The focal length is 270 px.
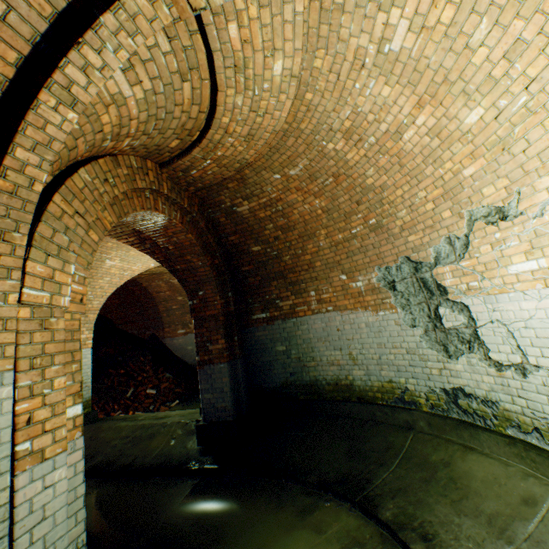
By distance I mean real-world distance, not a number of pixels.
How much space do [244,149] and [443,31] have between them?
2.43 m

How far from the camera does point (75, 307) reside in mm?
2557

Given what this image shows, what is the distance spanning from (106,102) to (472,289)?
170 inches

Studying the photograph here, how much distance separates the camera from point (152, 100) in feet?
8.94

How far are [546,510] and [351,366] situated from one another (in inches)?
113

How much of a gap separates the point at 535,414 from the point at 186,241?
5.30 meters

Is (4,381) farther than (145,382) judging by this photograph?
No

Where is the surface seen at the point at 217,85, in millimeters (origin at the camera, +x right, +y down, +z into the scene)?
(-574, -1904, 2764)

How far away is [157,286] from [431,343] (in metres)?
10.4

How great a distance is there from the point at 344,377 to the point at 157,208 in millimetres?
4373

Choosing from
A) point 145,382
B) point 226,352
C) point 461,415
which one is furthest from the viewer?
point 145,382

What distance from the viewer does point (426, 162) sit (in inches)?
127

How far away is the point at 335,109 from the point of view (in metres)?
3.26

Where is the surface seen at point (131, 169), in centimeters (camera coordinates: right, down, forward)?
(-179, -132, 345)

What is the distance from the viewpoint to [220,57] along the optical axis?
2.48 m

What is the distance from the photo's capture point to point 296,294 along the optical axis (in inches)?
227

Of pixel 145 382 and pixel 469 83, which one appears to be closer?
pixel 469 83

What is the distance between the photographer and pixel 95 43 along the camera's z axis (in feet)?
6.16

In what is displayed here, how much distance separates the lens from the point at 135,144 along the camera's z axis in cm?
327

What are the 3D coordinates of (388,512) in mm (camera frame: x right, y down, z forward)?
(1240, 2596, 2994)

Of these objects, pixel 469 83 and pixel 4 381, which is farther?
pixel 469 83

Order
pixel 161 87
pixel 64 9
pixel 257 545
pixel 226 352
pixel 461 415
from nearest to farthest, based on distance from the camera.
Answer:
pixel 64 9, pixel 161 87, pixel 257 545, pixel 461 415, pixel 226 352

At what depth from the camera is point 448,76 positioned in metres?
2.41
